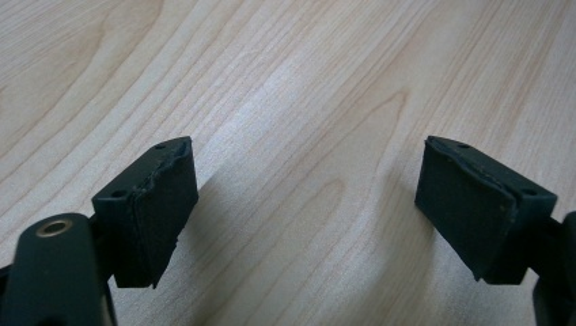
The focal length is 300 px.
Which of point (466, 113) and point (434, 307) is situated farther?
point (466, 113)

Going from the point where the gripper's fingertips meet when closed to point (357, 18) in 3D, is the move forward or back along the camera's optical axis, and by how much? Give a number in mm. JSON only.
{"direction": "forward", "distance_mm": 25}

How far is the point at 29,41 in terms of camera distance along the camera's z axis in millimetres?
130

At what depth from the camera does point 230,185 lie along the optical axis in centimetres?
10.3

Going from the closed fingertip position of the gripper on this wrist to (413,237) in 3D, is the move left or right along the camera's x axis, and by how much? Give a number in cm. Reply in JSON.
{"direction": "right", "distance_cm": 3.1}

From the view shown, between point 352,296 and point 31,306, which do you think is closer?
point 31,306

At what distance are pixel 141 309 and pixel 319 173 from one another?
7.0cm

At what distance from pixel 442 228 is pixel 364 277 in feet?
0.09

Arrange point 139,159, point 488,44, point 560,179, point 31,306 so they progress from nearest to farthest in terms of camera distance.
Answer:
1. point 31,306
2. point 139,159
3. point 560,179
4. point 488,44

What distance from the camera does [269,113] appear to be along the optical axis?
0.12m

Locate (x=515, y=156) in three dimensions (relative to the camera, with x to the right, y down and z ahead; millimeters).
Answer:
(84, -2, 108)

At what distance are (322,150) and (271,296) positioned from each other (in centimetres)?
5.2

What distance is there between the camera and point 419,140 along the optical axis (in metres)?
0.11

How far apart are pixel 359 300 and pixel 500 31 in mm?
137

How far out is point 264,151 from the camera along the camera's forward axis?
0.11m

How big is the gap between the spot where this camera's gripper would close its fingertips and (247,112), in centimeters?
3.7

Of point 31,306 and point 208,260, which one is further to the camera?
point 208,260

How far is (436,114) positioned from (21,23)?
18.7 centimetres

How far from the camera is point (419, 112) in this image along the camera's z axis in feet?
0.38

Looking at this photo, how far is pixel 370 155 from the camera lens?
10.8cm

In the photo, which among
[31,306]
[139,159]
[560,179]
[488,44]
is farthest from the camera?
[488,44]

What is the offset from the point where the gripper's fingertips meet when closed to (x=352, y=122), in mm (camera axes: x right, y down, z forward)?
(15, -23, 0)

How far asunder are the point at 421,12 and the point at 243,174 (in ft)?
0.38

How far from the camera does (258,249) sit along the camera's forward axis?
0.308 feet

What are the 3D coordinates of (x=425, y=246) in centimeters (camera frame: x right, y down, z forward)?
(4.4, 2.7, 9.5)

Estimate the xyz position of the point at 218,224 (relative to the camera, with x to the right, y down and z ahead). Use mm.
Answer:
(-23, 20, 97)

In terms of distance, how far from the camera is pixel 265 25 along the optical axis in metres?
0.14
